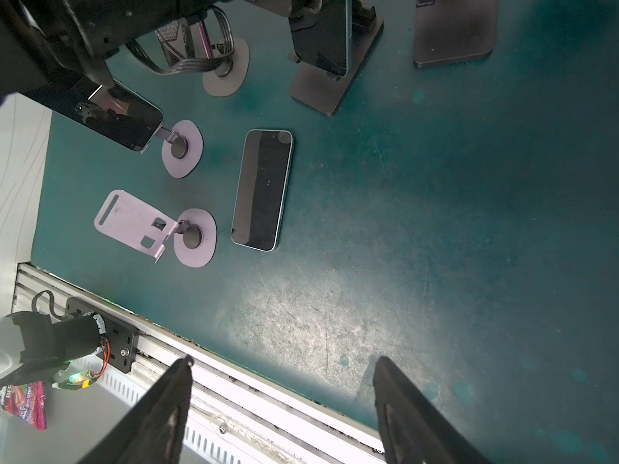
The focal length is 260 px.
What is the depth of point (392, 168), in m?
0.286
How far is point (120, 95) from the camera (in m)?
0.315
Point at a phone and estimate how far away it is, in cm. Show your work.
Position in the image: (267, 145)
Endpoints: (252, 247), (271, 130)
Span in pixels = √((271 − 252)² + (247 − 130)²) = 119 px
Physical span ≈ 14.8 cm
Depth = focal length × physical span ÷ span in pixels = 260 × 14.8 ÷ 119 = 32.3 cm
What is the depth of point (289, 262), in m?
0.329
